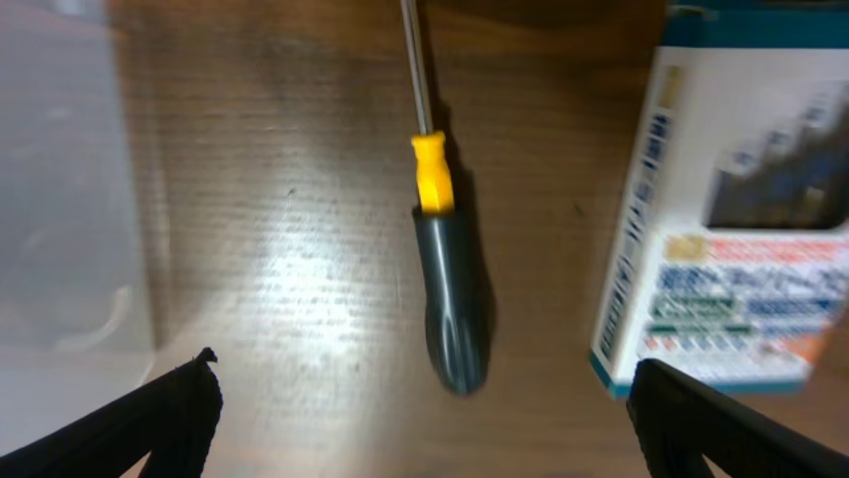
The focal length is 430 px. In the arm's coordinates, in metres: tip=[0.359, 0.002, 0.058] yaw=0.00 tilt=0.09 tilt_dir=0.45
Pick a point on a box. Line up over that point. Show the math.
Box: pixel (723, 296)
Where the gripper would land: (406, 259)
Offset right in the picture ≈ 0.107 m
Offset up in the picture ≈ -0.004 m
Picture right, in the arm's axes = (cos(yaw), sin(yaw)) = (cos(0.00), sin(0.00)) = (1.000, 0.000)
Picture up, in the arm's axes = (-sin(yaw), cos(yaw)) = (0.000, 1.000)
Move = offset right × picture right + offset up × picture up = 0.107 × (1.000, 0.000) + (-0.004) × (0.000, 1.000) = (0.107, -0.004) m
Target = tip + move = (0.359, 0.002) + (0.107, -0.004) = (0.466, -0.002) m
Distance to move = √(0.107² + (-0.004)²) = 0.107 m
Lined up before moving (within 0.02 m)? 0.107 ≥ 0.02, so no
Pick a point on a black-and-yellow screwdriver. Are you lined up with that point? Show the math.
Black-and-yellow screwdriver: pixel (455, 324)
Where the gripper would land: (406, 259)
Offset right in the picture ≈ 0.017 m
Offset up in the picture ≈ -0.020 m
Picture right, in the arm's axes = (cos(yaw), sin(yaw)) = (cos(0.00), sin(0.00)) = (1.000, 0.000)
Picture up, in the arm's axes = (-sin(yaw), cos(yaw)) = (0.000, 1.000)
Move = offset right × picture right + offset up × picture up = 0.017 × (1.000, 0.000) + (-0.020) × (0.000, 1.000) = (0.017, -0.020) m
Target = tip + move = (0.359, 0.002) + (0.017, -0.020) = (0.376, -0.018) m
Distance to move = √(0.017² + (-0.020)²) = 0.026 m
Lined up (within 0.02 m)? 0.026 ≥ 0.02, so no
